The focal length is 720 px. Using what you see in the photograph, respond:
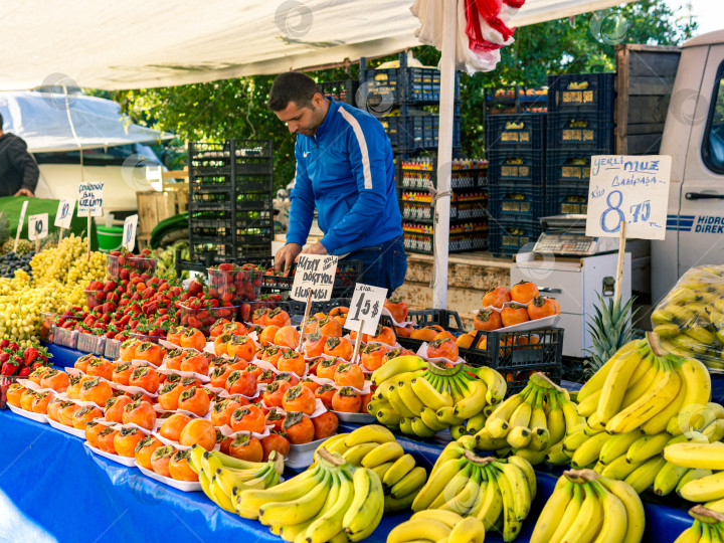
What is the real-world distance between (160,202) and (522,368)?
9345 mm

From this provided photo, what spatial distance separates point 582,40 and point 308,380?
11.2 metres

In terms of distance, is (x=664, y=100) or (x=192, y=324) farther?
(x=664, y=100)

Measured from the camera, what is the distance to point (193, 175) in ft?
19.2

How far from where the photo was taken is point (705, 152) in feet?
16.1

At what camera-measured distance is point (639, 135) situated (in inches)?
220

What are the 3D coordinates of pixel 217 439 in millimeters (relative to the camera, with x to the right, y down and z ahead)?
(-427, 498, 2121)

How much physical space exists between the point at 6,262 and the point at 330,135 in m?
2.91

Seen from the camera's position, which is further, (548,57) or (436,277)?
(548,57)

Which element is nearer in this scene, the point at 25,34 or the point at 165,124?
the point at 25,34

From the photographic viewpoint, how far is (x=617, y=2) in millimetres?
4663

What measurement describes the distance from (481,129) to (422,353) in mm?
9008

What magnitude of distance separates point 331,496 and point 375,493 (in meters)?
0.10

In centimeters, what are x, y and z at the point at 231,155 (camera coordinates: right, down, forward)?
(-104, -93, 573)

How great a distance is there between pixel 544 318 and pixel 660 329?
40 cm

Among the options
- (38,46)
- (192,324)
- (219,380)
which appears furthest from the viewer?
(38,46)

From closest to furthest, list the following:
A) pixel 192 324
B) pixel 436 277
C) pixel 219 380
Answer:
pixel 219 380
pixel 192 324
pixel 436 277

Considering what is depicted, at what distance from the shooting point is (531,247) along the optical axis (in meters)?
5.81

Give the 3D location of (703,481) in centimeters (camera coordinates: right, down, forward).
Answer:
(67, 41, 142)

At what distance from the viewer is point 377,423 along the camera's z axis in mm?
2326

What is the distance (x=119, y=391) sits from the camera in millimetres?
2604

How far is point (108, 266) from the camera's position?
419cm

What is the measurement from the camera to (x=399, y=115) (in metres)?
7.01
